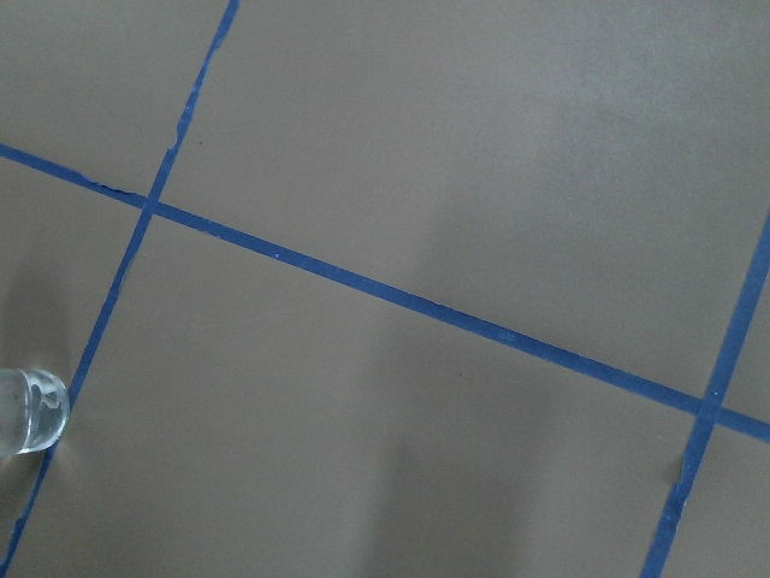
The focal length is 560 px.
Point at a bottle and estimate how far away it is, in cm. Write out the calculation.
Pixel: (33, 396)
Edge pixels: (34, 370), (34, 450)
Apparent size = 450 - 370 = 80 px
Physical size ≈ 5.7 cm
Distance from the camera = focal length · physical size / apparent size = 560 · 5.7 / 80 = 39.9 cm
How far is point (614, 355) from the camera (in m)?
0.337
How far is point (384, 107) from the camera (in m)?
0.390
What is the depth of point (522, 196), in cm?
36.1
